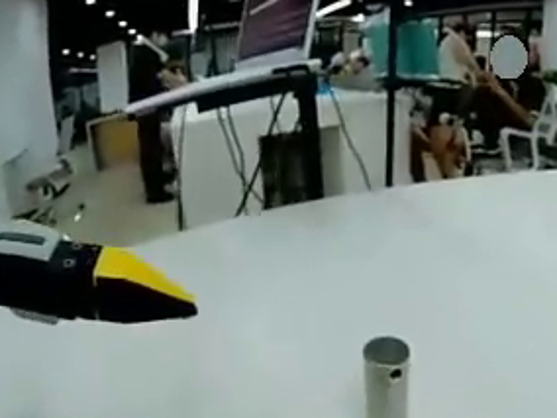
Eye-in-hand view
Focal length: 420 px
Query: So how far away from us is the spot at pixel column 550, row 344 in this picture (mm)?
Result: about 223 millimetres
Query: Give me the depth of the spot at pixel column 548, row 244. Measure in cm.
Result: about 36.5 centimetres
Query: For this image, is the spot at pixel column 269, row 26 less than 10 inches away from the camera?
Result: no
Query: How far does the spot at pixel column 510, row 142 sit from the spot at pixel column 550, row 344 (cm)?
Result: about 218.4 centimetres
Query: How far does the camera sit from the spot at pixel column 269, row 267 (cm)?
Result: about 38.0 centimetres
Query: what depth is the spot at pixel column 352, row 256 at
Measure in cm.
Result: about 38.1 centimetres
